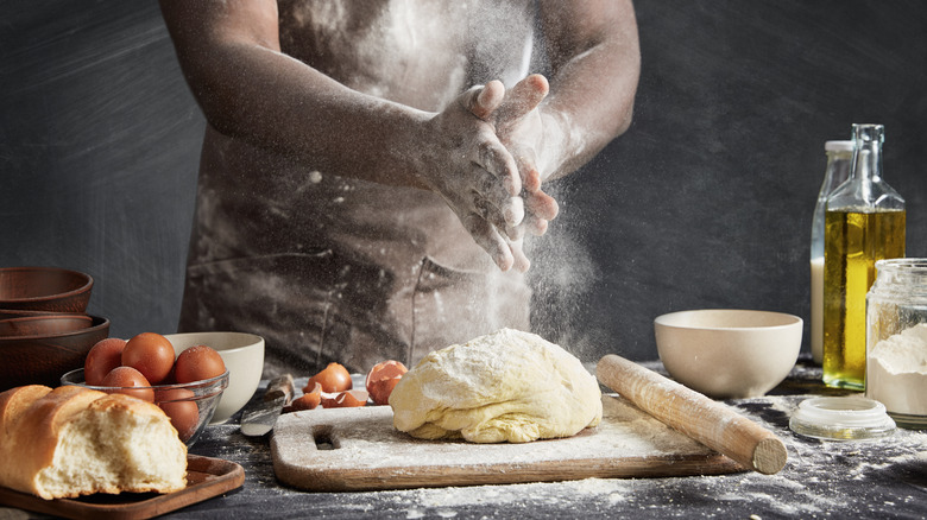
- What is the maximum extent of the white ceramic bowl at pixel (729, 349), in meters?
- close to 0.145 meters
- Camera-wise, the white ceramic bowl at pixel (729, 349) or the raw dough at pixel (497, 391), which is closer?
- The raw dough.
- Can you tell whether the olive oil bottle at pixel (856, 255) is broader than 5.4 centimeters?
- yes
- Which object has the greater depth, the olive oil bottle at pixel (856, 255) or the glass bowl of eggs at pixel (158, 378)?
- That's the olive oil bottle.
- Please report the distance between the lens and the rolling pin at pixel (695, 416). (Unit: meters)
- About 1.182 meters.
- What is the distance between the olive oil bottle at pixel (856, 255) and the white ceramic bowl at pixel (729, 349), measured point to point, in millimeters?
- I get 183 millimeters.
